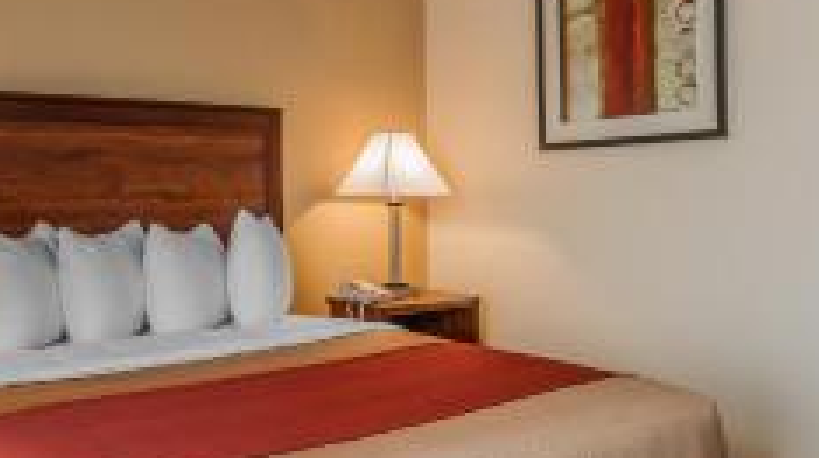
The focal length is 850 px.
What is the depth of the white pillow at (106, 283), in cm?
281.4
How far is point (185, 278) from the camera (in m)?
2.990
